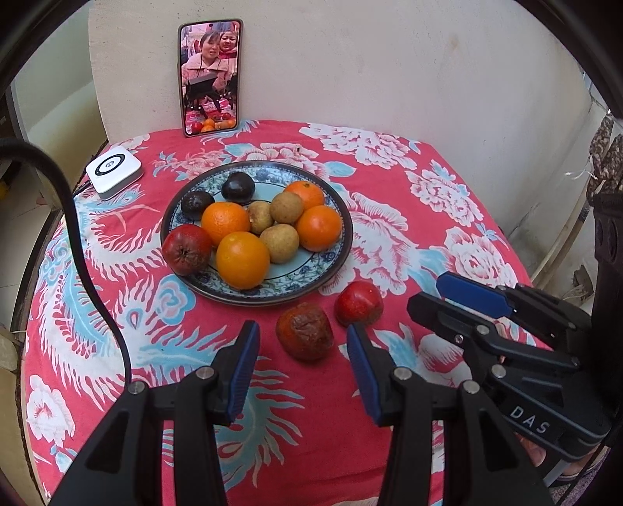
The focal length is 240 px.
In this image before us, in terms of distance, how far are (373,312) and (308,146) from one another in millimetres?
228

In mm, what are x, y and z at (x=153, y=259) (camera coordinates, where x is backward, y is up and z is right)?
(-157, 5, -113)

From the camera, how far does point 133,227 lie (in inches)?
6.65

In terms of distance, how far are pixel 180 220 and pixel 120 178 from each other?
105 mm

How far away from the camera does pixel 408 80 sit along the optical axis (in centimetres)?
25.8

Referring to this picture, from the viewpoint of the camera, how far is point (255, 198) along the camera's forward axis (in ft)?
0.663

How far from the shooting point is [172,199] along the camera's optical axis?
0.173 metres

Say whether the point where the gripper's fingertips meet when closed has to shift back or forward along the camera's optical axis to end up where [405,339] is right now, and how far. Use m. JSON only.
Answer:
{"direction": "forward", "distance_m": 0.021}

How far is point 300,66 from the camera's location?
0.762 ft

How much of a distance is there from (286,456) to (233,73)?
36.8 cm

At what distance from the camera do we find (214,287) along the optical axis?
14.5 centimetres

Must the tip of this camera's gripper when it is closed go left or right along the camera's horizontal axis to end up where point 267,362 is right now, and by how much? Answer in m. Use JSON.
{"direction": "left", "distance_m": 0.019}

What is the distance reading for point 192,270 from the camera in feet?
0.428

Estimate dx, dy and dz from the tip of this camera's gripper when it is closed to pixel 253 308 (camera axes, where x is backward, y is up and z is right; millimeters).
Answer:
(-19, 8, -30)

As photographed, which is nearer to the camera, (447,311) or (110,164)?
(447,311)

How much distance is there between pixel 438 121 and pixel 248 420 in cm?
50.0

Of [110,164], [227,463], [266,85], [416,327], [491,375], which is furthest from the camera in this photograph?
[266,85]

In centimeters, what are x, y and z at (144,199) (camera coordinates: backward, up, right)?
(-18.4, 6.3, -14.8)

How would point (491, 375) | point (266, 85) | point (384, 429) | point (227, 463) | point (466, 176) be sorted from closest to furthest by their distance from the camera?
point (491, 375) < point (227, 463) < point (384, 429) < point (266, 85) < point (466, 176)

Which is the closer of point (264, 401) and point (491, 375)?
point (491, 375)

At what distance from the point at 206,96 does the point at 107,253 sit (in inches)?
8.58

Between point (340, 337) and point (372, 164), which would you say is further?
point (372, 164)

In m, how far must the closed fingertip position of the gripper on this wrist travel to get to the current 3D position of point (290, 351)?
0.014

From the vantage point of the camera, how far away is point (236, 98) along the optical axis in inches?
9.60

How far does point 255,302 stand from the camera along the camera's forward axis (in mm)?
139

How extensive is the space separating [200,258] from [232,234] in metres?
0.023

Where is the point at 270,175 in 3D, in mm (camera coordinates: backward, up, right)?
(-217, 88, -30)
